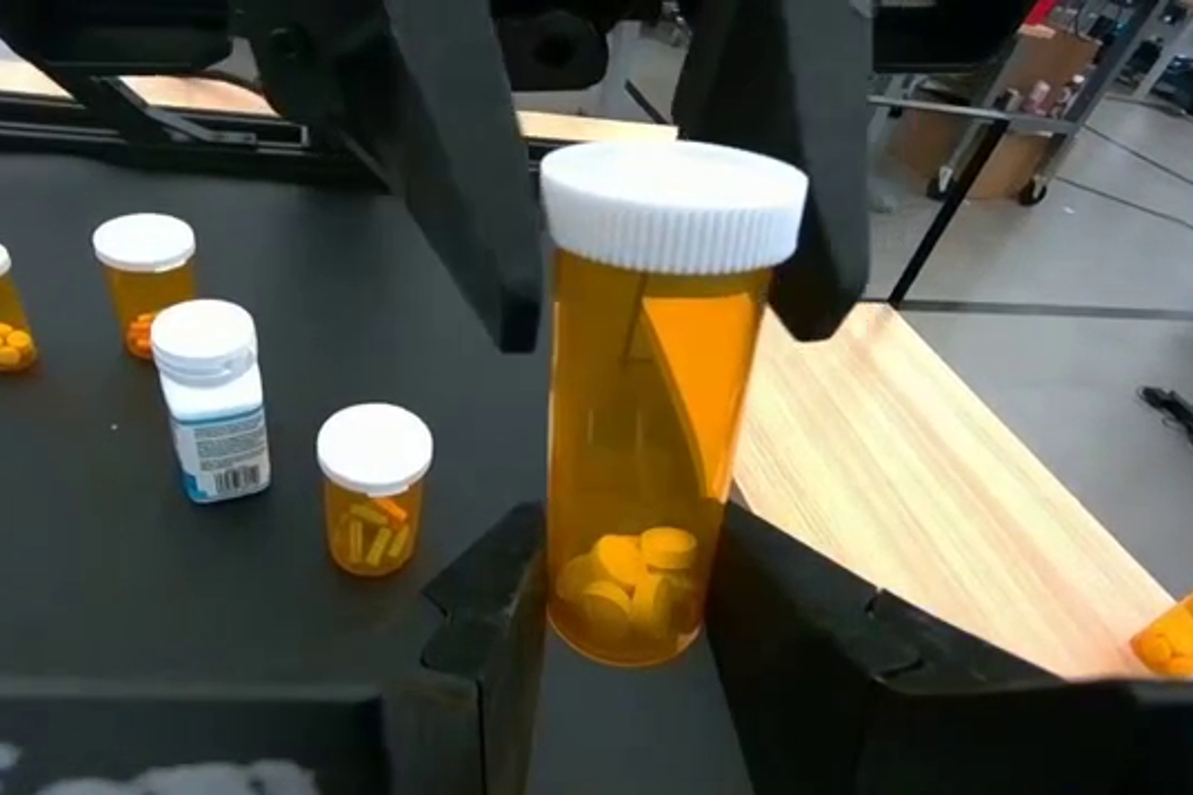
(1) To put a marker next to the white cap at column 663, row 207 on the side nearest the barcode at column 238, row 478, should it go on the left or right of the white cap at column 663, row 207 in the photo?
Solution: left
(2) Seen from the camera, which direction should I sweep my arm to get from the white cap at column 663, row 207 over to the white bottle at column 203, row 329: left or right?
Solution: left
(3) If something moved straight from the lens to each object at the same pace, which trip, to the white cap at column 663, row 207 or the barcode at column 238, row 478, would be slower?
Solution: the barcode
